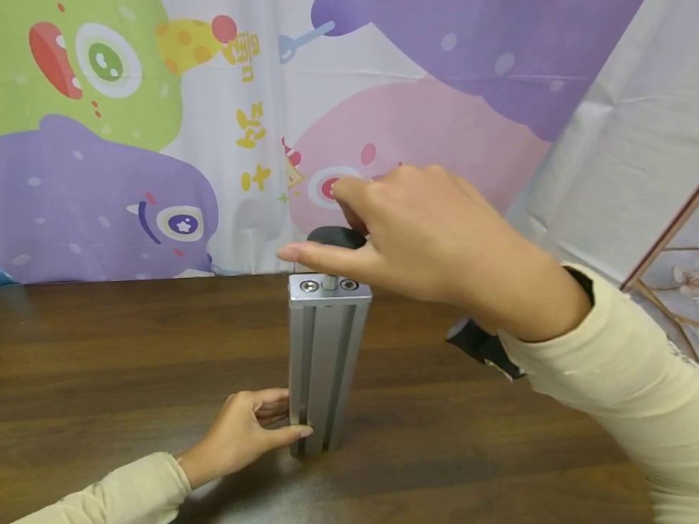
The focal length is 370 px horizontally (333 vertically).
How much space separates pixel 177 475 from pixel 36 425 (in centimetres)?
27.4

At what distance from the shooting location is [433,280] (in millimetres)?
194

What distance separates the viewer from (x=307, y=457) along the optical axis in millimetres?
453

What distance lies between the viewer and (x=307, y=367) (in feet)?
1.048

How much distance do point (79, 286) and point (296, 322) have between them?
590mm

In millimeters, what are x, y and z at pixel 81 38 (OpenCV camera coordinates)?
(-299, -278, 383)

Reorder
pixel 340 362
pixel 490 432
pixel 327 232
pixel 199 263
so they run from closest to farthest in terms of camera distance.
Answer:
pixel 327 232
pixel 340 362
pixel 490 432
pixel 199 263

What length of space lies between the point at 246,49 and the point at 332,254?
383 mm

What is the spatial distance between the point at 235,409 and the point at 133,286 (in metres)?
0.426

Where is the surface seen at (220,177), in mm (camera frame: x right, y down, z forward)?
(-197, -143, 545)

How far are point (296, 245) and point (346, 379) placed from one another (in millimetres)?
185

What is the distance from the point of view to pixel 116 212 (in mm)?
543

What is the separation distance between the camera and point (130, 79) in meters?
0.406

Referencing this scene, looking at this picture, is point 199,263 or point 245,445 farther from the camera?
point 199,263

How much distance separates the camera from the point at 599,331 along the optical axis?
18.7 centimetres

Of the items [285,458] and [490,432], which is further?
[490,432]

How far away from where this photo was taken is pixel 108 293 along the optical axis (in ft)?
2.069

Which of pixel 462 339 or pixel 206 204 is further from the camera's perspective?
pixel 206 204

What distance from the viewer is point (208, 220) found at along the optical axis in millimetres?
602

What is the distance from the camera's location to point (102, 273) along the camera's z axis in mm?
644

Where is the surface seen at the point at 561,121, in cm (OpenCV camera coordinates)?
(30.2, -22.4, 55.8)

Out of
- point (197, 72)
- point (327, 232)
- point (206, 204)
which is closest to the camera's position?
point (327, 232)

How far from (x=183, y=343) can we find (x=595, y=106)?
0.697 metres
